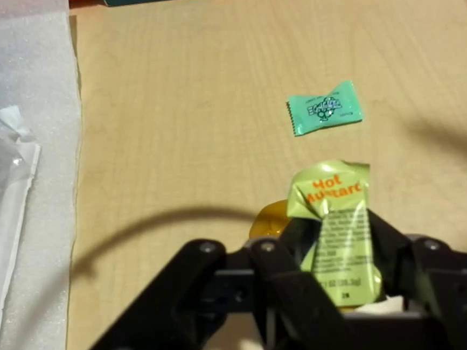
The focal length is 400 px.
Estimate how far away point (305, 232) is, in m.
0.149
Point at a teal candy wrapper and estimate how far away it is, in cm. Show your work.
Position in the image: (325, 109)
Opposite edges: (290, 116), (358, 99)
Apparent span = √((358 − 290)² + (116 − 99)²) = 70 px
Physical span ≈ 5.8 cm
Depth = focal length × physical span / apparent span = 400 × 5.8 / 70 = 33.1 cm
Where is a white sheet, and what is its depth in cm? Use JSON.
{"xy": [51, 82], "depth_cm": 34.7}
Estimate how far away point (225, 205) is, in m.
0.304
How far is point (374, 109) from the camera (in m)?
0.331
